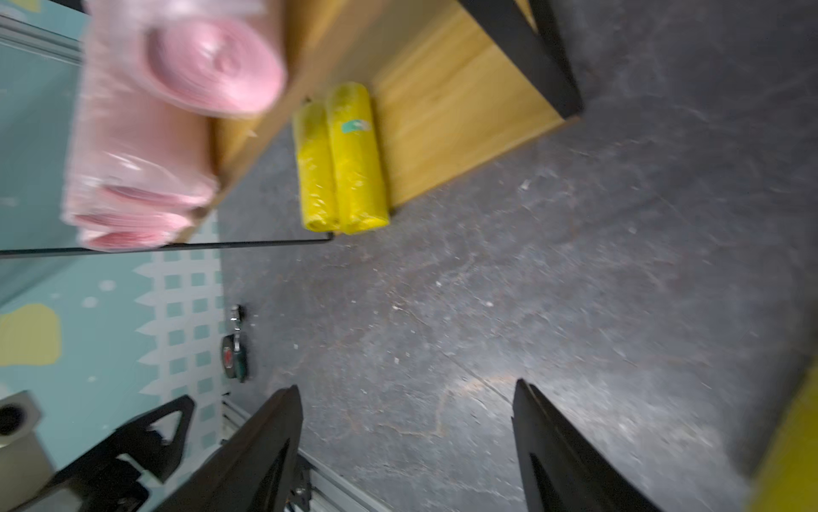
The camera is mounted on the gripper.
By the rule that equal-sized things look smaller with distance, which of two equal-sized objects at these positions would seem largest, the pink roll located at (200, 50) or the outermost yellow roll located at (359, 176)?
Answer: the pink roll
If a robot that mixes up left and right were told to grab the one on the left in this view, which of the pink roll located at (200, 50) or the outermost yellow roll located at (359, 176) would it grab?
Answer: the outermost yellow roll
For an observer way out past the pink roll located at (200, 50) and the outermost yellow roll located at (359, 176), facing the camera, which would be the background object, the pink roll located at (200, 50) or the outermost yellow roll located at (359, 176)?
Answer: the pink roll
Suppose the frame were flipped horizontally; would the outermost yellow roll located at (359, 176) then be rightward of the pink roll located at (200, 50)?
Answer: no
